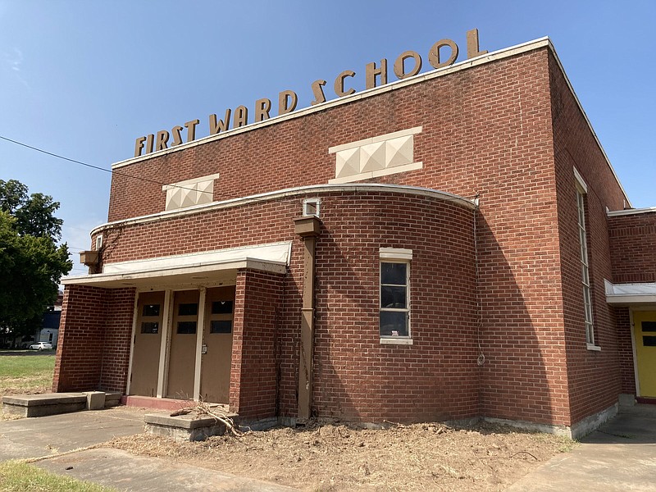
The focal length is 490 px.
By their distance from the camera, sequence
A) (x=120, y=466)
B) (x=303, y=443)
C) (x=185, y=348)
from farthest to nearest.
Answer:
(x=185, y=348) → (x=303, y=443) → (x=120, y=466)

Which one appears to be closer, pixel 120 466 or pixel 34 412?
pixel 120 466

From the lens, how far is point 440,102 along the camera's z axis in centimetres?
1152

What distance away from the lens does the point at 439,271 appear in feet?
30.9

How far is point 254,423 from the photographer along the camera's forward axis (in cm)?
854

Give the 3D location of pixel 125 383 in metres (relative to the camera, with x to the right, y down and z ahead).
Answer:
(-4.70, 3.19, 11.47)

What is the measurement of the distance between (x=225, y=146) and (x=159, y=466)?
1082cm

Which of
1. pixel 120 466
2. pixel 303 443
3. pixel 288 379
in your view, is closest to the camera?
pixel 120 466

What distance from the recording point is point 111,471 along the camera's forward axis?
5969 millimetres

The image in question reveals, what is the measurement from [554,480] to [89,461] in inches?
232

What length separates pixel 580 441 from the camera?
8.83 meters

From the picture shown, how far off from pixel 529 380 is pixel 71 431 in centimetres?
811

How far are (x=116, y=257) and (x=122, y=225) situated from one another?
2.69 feet

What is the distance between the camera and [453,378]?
9180 millimetres

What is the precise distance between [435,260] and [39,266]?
43.1 m

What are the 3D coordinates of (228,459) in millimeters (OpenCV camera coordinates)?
(-1348, 2890, 6676)

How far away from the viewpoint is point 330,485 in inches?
219

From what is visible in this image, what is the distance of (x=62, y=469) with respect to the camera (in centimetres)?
596

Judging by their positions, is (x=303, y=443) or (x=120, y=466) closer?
(x=120, y=466)

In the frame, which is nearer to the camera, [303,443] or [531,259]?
[303,443]

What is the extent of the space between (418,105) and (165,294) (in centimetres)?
747

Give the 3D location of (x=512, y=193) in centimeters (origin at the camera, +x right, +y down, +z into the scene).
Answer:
(378, -106, 1009)

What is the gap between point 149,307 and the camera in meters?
11.7
